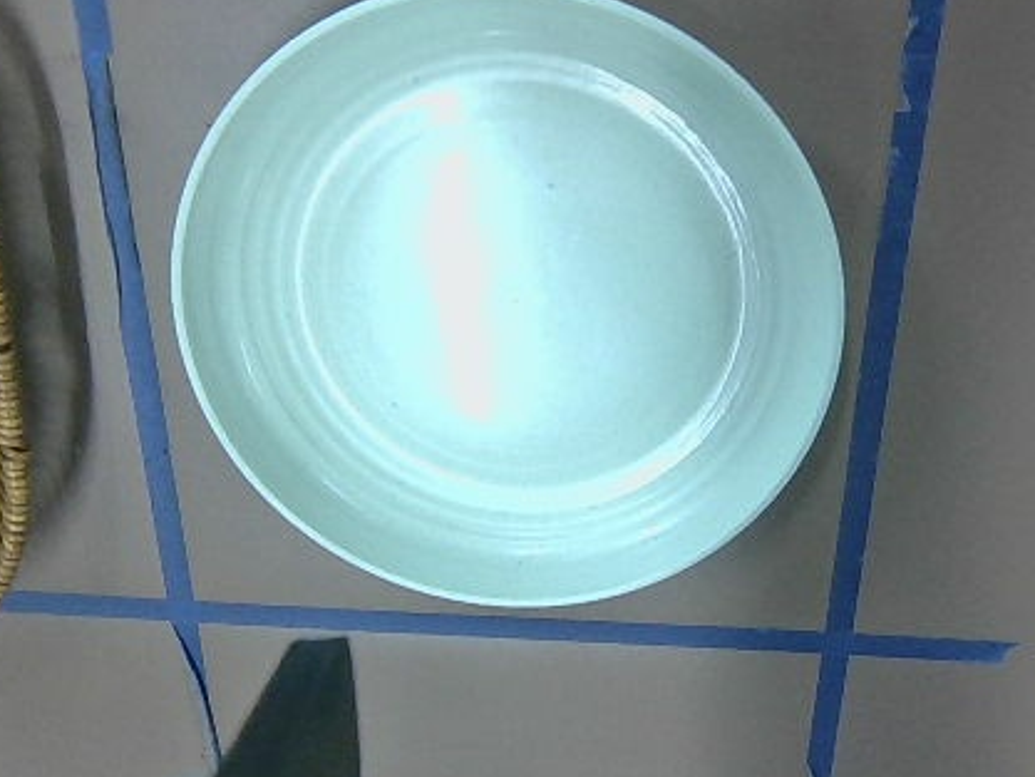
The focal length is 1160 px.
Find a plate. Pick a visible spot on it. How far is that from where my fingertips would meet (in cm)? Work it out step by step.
Where the fingertips would meet: at (700, 660), depth ~ 15.9 cm
Plate: at (507, 264), depth ~ 35.3 cm
Ahead = object depth - fingertip depth = 35.3 - 15.9 = 19.4 cm
Right of the fingertips ~ -4.5 cm
Down from the fingertips ~ -7.3 cm
Distance = sqrt(ahead**2 + right**2 + down**2) = sqrt(19.4**2 + (-4.5)**2 + (-7.3)**2) = 21.2 cm
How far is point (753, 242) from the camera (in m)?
0.341
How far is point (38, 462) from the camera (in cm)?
39.9
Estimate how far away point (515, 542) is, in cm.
38.6
